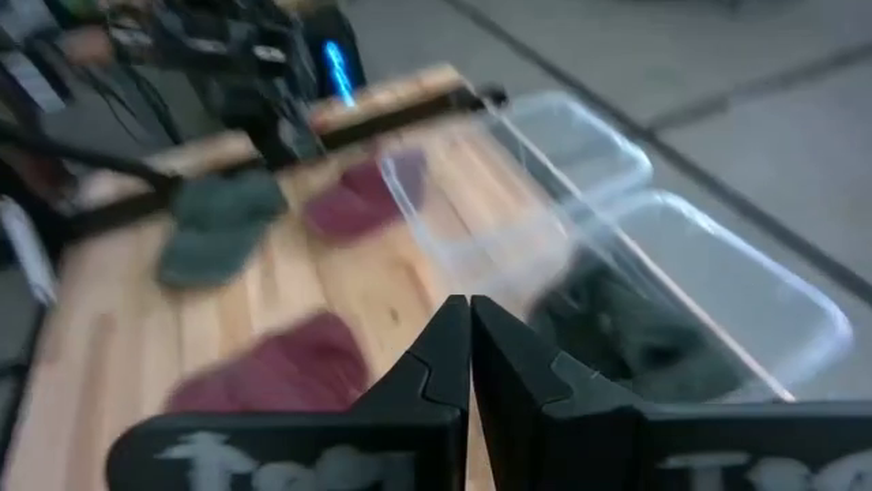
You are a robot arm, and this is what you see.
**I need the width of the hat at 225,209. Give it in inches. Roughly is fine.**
5 in

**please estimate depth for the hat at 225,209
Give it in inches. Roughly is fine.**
25 in

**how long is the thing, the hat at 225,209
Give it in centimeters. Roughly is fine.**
20 cm

